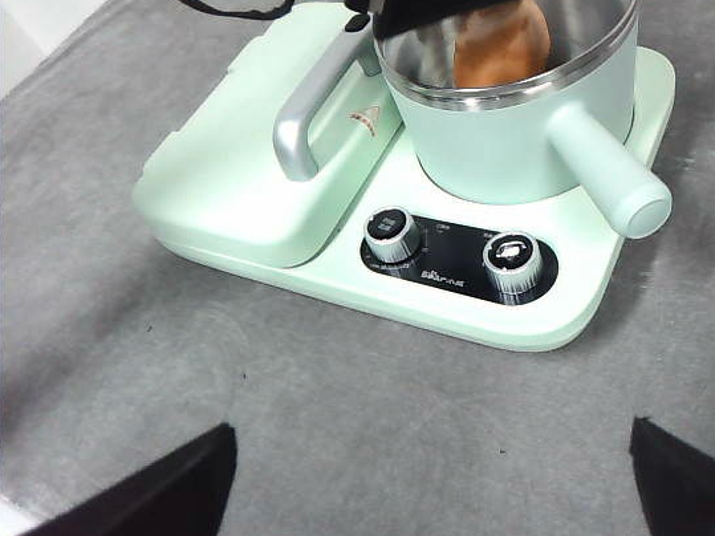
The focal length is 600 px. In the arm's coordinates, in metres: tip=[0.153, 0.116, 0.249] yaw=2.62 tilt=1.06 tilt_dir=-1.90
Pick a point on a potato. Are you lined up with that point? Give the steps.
Potato: at (500, 41)
Spot straight below the gripper: below the image
Gap right in the image ≈ 0.012 m
Gap up in the image ≈ 0.290 m
Image right, in the arm's axes = (cos(yaw), sin(yaw)) = (cos(2.62), sin(2.62)) = (-0.867, 0.498)
Image up, in the arm's axes = (-sin(yaw), cos(yaw)) = (-0.498, -0.867)
Move = gap right × image right + gap up × image up = 0.012 × (-0.867, 0.498) + 0.290 × (-0.498, -0.867) = (-0.155, -0.245) m
Goal = tip + move = (0.153, 0.116) + (-0.155, -0.245) = (-0.002, -0.129) m
Length of the move = √((-0.155)² + (-0.245)²) = 0.290 m
Lined up (within 0.02 m)? 0.290 ≥ 0.02, so no
